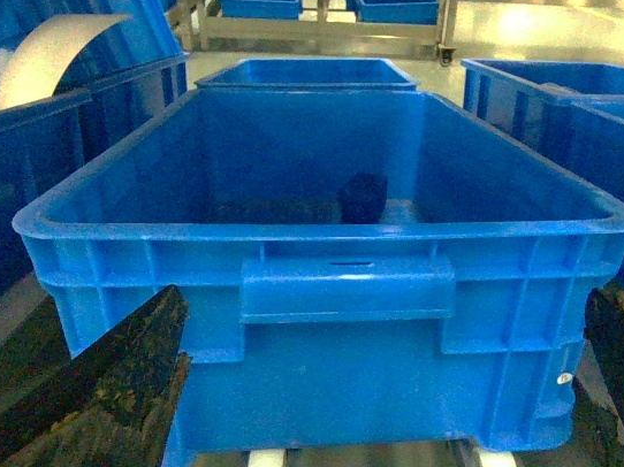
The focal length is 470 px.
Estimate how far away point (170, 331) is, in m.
0.09
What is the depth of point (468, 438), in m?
0.30
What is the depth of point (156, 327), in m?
0.09
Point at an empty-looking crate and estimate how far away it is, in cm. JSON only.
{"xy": [430, 322], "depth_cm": 24.8}
